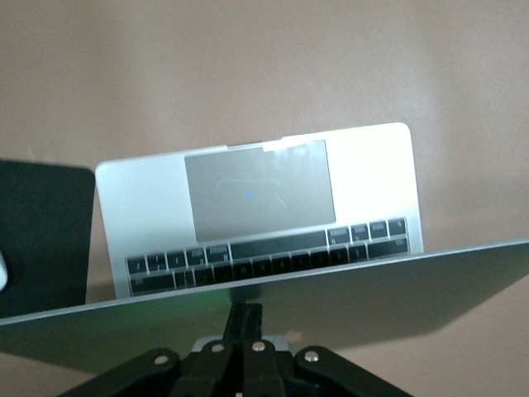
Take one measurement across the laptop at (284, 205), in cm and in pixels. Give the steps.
Actual size ~ 30.6 cm
Edge pixels: (105, 230), (416, 188)
Size in pixels = sqrt((416 - 105)**2 + (230 - 188)**2) = 314 px
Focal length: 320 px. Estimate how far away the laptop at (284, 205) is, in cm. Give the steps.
Distance = focal length * actual size / size in pixels = 320 * 30.6 / 314 = 31.2 cm
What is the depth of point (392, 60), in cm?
31.5
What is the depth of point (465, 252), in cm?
16.4
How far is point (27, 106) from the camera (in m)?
0.30
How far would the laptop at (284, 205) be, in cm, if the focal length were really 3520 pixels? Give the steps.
Distance = focal length * actual size / size in pixels = 3520 * 30.6 / 314 = 343.0 cm
